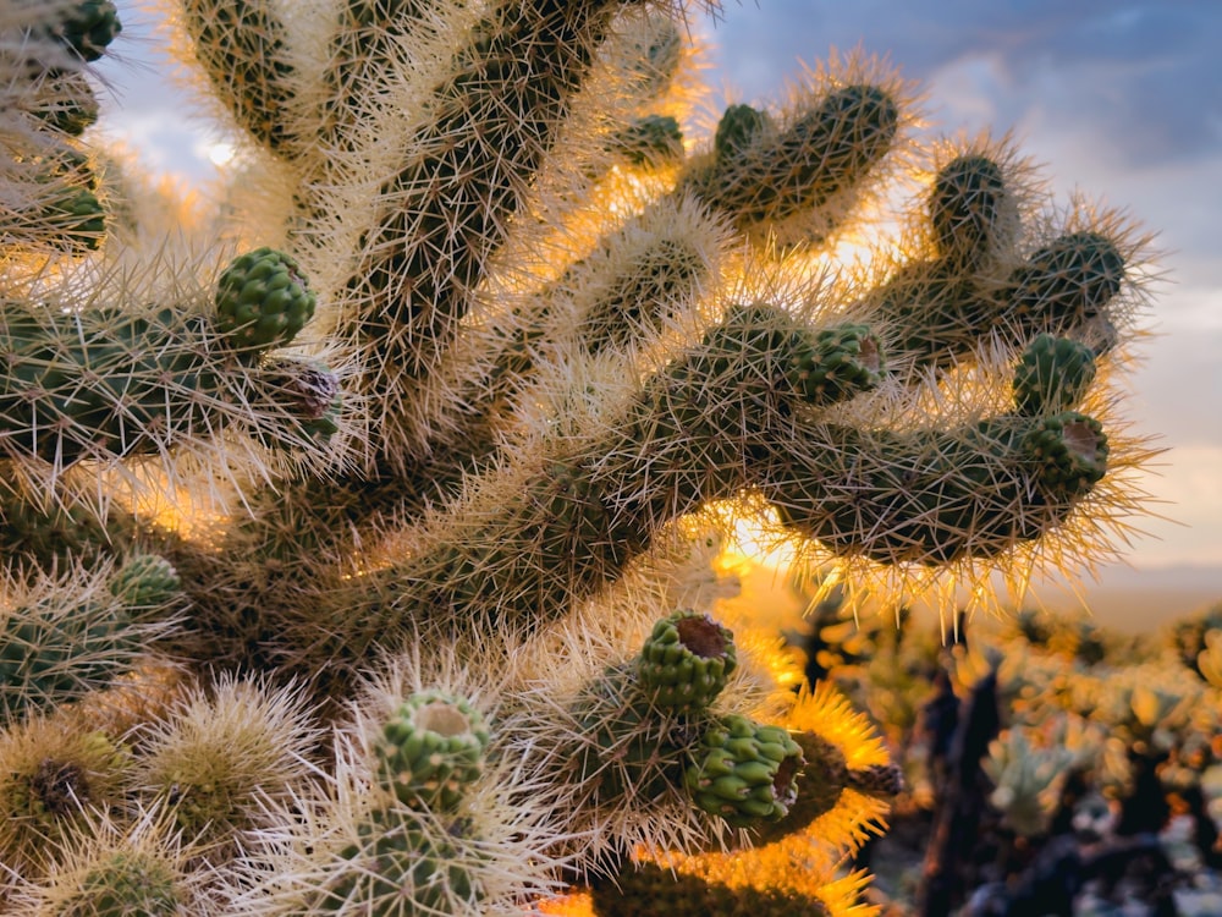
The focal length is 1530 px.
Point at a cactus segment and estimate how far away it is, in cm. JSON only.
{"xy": [632, 472], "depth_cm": 41.1}
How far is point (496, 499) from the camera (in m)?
0.441
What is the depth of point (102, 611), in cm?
42.2
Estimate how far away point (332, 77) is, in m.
0.503
